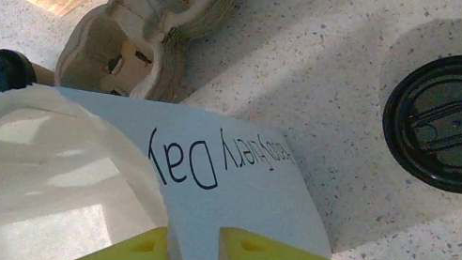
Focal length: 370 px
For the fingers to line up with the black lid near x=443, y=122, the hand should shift 17.4 centimetres right.
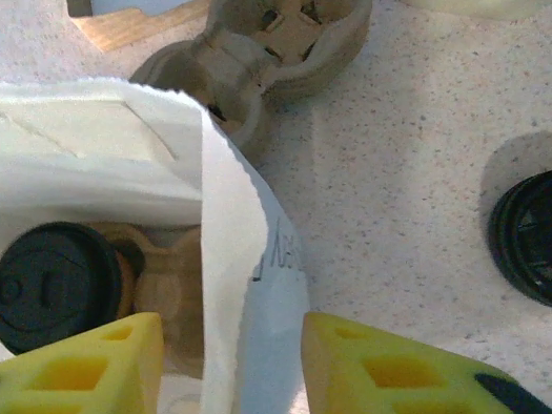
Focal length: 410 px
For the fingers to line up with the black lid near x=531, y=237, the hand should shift 19.7 centimetres right.
